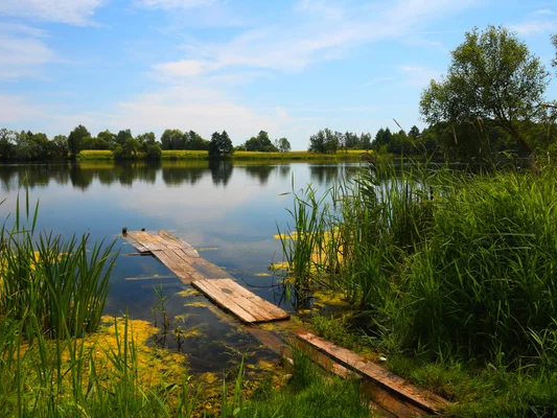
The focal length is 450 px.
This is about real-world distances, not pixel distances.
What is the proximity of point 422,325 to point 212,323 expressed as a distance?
2688 millimetres

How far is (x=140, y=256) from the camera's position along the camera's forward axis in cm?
985

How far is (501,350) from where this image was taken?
3.69 m

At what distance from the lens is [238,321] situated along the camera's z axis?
5.77 metres

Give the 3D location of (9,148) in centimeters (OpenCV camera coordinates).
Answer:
(-4644, -1038, 7692)

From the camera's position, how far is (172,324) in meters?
5.70

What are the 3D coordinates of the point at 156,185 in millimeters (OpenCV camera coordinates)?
(-8350, -1601, 30516)

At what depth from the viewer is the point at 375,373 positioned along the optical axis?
12.5ft

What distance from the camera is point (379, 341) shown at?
457 centimetres

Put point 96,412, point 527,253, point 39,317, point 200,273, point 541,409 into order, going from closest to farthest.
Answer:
point 96,412 < point 541,409 < point 527,253 < point 39,317 < point 200,273

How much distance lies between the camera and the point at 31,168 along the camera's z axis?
48.3m

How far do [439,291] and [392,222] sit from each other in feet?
5.85

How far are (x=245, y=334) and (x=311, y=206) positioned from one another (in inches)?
89.8

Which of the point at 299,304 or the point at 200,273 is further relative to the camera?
the point at 200,273

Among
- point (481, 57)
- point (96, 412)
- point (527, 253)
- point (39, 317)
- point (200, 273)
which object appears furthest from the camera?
point (481, 57)

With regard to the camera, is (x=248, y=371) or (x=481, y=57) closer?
(x=248, y=371)

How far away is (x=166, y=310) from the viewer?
6254 mm

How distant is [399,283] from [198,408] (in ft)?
8.92

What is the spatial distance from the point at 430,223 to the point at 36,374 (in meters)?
4.22

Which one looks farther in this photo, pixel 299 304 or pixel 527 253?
pixel 299 304

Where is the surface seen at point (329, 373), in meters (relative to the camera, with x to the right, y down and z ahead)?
(0.44, 1.41, 3.84)

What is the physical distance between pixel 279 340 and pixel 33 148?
86.2 metres

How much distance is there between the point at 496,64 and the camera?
72.9 ft
